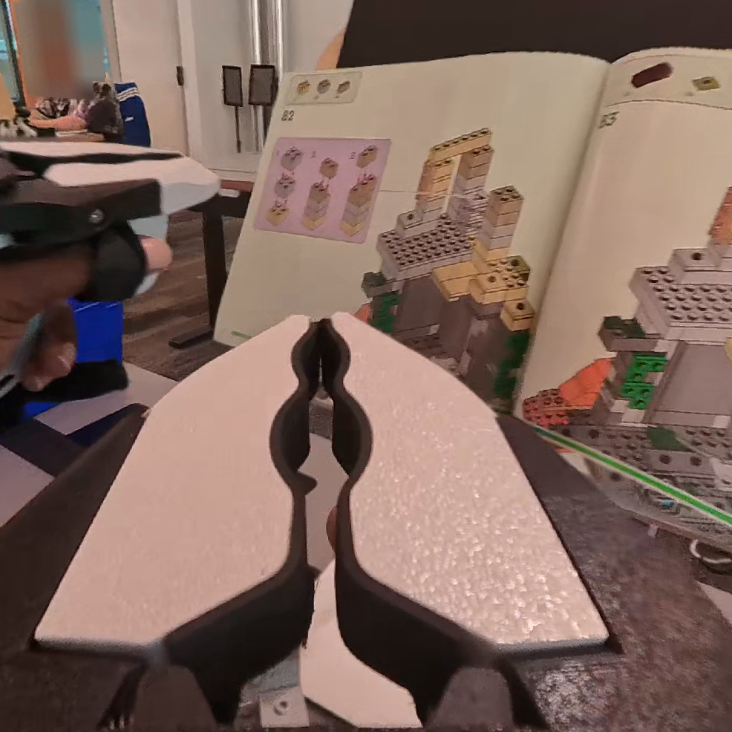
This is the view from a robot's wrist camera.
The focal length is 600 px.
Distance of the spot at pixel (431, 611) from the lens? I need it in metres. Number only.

0.068

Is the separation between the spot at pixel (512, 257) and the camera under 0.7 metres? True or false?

True.

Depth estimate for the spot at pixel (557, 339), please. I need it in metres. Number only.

0.256

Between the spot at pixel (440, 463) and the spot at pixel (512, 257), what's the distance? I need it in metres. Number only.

0.218

